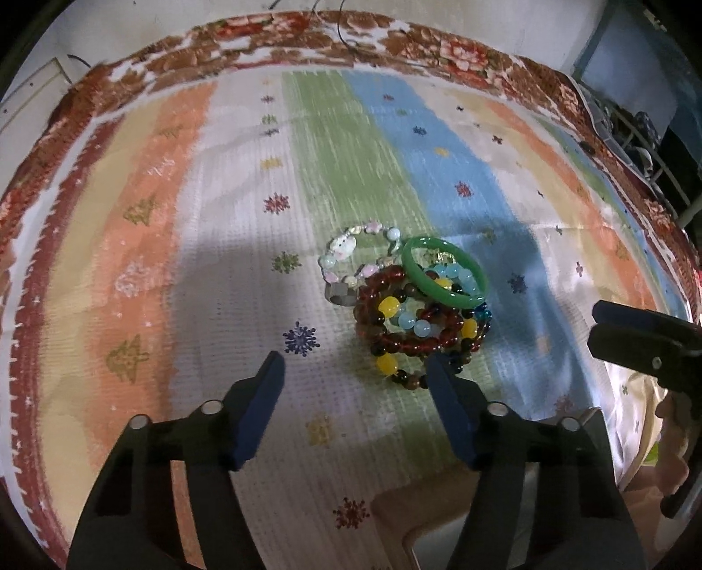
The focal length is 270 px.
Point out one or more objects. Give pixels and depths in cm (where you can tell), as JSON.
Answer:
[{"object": "striped cloth", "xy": [351, 153], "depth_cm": 25.7}, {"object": "open metal tin", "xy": [394, 495], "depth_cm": 13.0}, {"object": "green bangle", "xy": [410, 267]}, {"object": "pale bead bracelet", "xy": [342, 249]}]

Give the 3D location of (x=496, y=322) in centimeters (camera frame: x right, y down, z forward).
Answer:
(11.4, 2.7, 19.6)

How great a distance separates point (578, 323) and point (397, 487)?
0.769 ft

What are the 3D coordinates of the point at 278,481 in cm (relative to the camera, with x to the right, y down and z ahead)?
(-4.4, 11.0, 12.1)

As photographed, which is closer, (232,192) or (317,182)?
(232,192)

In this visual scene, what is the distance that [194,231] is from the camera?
187 millimetres

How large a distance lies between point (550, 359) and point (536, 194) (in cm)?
23.1

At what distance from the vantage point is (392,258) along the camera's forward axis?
205 millimetres

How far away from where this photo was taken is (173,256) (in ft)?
0.57

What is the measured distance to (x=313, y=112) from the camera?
29.1 centimetres

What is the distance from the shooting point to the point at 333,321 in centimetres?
17.6

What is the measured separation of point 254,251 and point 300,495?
16.8 centimetres

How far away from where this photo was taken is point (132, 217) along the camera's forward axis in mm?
182

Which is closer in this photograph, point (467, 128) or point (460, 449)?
point (460, 449)

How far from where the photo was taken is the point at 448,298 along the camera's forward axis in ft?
0.56

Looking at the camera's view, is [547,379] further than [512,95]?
No

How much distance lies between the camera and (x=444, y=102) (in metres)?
0.38

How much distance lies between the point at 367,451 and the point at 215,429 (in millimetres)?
107
